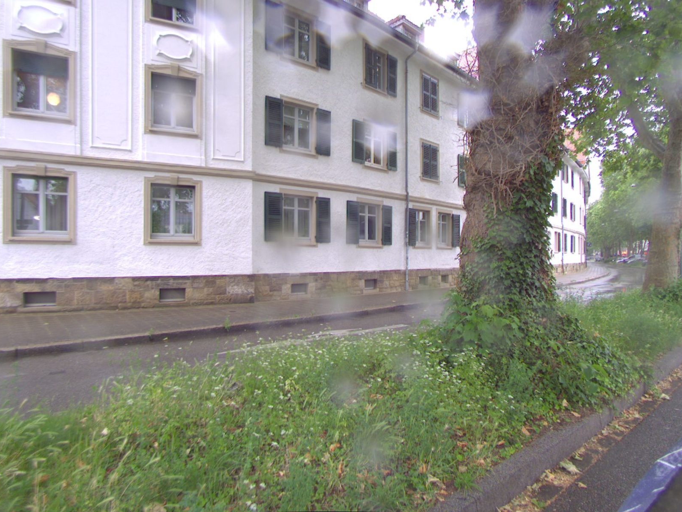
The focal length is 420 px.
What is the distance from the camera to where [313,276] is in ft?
47.0

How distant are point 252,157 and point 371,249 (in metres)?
5.88

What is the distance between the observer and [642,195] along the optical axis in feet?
149

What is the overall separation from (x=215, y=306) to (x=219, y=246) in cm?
173

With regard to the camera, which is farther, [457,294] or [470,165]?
[470,165]

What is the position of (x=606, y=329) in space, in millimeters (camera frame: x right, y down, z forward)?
(3993, 1066, 6484)

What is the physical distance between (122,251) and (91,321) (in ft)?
8.45

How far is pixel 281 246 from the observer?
13.7 meters

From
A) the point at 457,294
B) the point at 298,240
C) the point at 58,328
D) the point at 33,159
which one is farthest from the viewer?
the point at 298,240

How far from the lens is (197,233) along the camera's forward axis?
12050mm

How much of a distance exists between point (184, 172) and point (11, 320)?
534cm

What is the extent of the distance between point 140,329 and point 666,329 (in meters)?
9.37

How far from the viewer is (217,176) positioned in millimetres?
12335

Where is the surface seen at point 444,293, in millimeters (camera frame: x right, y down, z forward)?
(1071, 375, 4424)

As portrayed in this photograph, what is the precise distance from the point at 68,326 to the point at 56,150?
4.64 metres

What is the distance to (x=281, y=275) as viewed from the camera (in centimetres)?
1356

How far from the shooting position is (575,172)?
4079 cm

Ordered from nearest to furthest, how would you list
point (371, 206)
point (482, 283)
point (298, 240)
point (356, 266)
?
point (482, 283)
point (298, 240)
point (356, 266)
point (371, 206)

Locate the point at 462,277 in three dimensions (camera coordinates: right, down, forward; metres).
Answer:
(1.39, 0.24, 4.89)

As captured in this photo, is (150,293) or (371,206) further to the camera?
(371,206)

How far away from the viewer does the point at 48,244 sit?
10.5m

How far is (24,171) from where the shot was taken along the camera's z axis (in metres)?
10.3

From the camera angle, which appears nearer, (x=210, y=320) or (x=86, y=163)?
(x=210, y=320)
